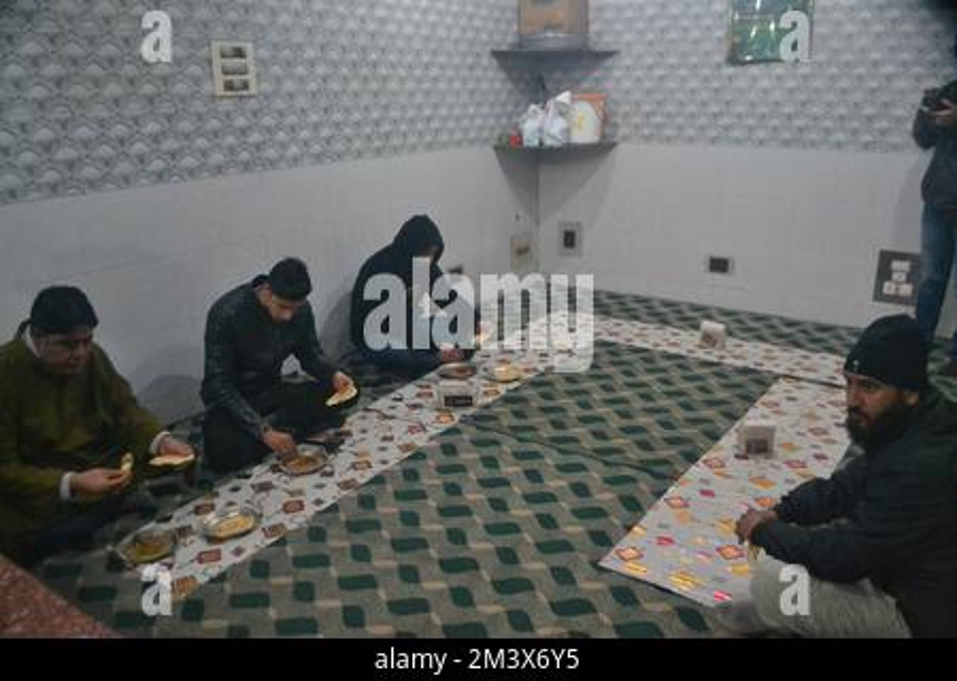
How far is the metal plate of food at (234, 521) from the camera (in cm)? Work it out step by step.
Opposite edges: (201, 530), (258, 515)
Real size ≈ 18.5 cm
Apparent size = √((258 − 201)² + (530 − 515)²) = 59 px
Focal length ≈ 830 px
Depth = focal length × real size ÷ apparent size = 830 × 18.5 ÷ 59 = 260.3 cm
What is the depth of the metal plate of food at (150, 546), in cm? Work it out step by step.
Opposite edges: (116, 552), (176, 540)
Real size ≈ 18.3 cm
Apparent size = √((176 − 116)² + (552 − 540)²) = 61 px
Depth = focal length × real size ÷ apparent size = 830 × 18.3 ÷ 61 = 249.0 cm
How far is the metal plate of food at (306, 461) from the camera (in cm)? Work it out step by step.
Opposite edges: (280, 467), (327, 458)
Real size ≈ 17.6 cm
Apparent size = √((327 − 280)² + (467 − 458)²) = 48 px
Depth = focal length × real size ÷ apparent size = 830 × 17.6 ÷ 48 = 304.3 cm
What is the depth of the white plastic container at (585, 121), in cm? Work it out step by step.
Opposite edges: (587, 92), (587, 144)
Real size ≈ 31.4 cm
Apparent size = 144 − 92 = 52 px
Depth = focal length × real size ÷ apparent size = 830 × 31.4 ÷ 52 = 501.2 cm
